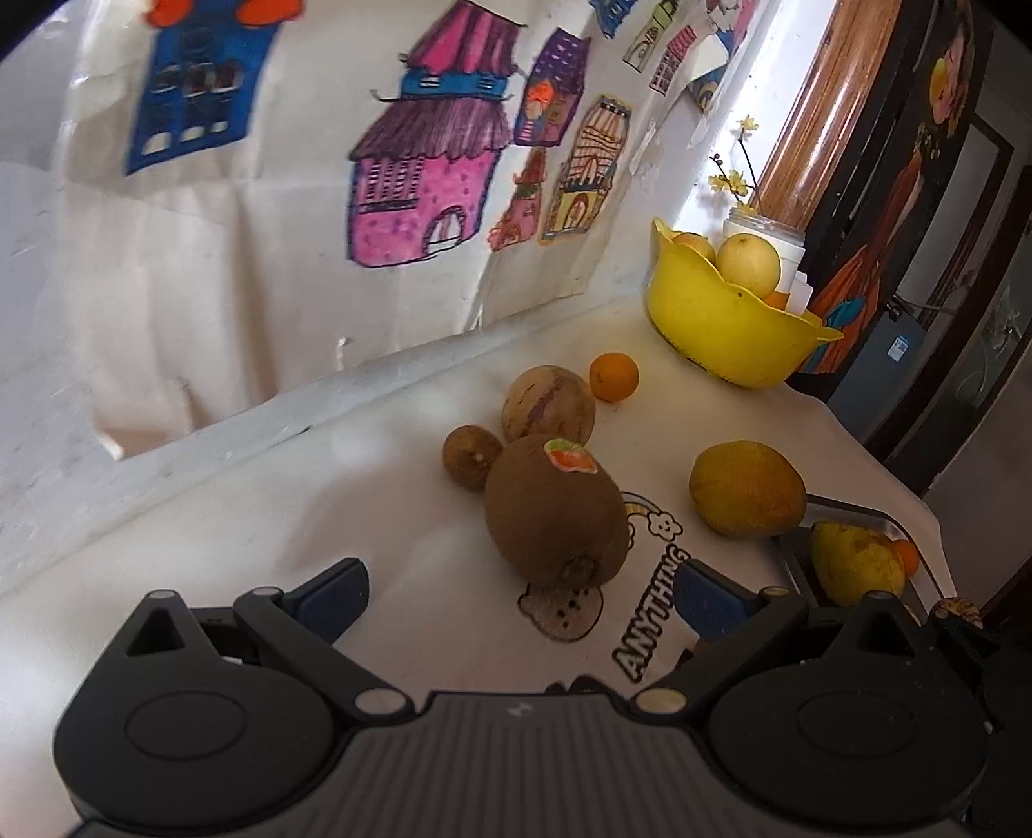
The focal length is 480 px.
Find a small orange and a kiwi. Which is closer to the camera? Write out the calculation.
Small orange: at (614, 370), depth ≈ 30.2 cm
Kiwi: at (556, 519), depth ≈ 15.5 cm
Comparison: 15.5 < 30.2
Answer: kiwi
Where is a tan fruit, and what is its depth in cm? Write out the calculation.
Location: (549, 399)
Opposite edges: (504, 402), (595, 405)
Apparent size = √((595 - 504)² + (405 - 402)²) = 91 px
Real size ≈ 4.6 cm
Distance = focal length · real size / apparent size = 480 · 4.6 / 91 = 24.3 cm
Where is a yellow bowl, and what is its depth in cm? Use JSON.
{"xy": [718, 324], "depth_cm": 37.8}
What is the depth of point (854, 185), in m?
0.571
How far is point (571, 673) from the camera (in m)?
0.157
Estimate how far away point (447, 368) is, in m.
0.269
